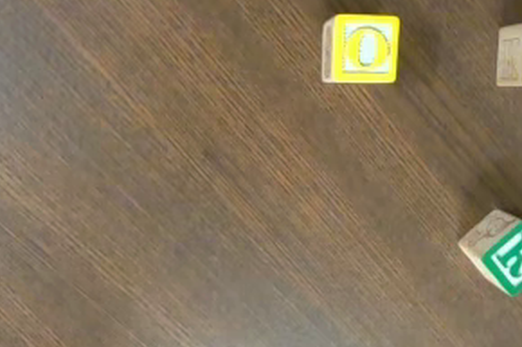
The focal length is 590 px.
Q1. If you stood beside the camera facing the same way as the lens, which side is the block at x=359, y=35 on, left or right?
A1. right

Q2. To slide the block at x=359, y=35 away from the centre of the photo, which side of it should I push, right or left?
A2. left

